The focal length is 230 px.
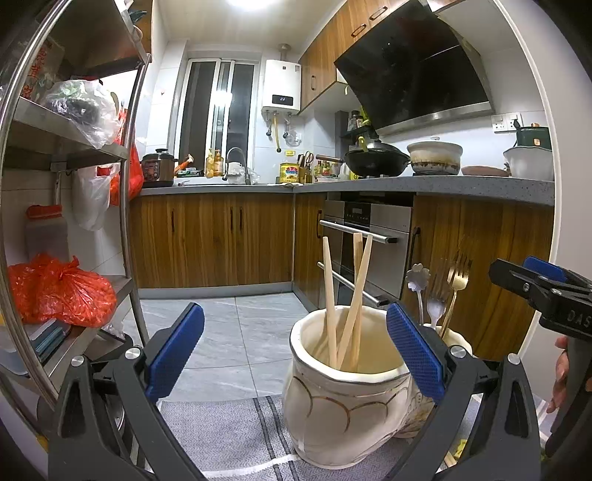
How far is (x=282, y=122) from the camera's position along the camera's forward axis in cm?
191.8

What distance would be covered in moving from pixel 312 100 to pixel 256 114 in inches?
23.16

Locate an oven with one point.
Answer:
[366, 237]

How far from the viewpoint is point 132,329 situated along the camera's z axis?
1.005 metres

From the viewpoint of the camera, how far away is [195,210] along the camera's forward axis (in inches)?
53.53

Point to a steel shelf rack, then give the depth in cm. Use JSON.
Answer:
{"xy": [124, 223], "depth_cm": 58.6}

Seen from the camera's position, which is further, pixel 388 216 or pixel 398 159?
pixel 398 159

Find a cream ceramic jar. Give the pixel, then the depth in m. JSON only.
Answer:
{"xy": [344, 407], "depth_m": 0.096}

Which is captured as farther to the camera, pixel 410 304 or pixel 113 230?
pixel 113 230

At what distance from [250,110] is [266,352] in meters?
2.079

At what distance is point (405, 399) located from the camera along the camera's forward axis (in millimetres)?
104

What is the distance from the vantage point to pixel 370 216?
775 mm

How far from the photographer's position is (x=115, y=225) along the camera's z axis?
1.088m

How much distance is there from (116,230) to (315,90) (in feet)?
5.750

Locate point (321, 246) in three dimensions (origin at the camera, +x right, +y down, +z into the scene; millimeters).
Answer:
(146, 17, 1188)

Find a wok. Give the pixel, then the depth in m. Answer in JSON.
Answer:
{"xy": [374, 163], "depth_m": 1.024}

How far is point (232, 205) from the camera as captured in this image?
4.702ft

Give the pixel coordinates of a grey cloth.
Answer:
(222, 437)

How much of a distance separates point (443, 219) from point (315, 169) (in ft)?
4.824

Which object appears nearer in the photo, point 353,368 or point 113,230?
point 353,368

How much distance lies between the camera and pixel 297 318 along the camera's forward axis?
133.2 centimetres

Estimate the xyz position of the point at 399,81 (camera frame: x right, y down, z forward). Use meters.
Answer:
(0.575, -0.877, 0.905)
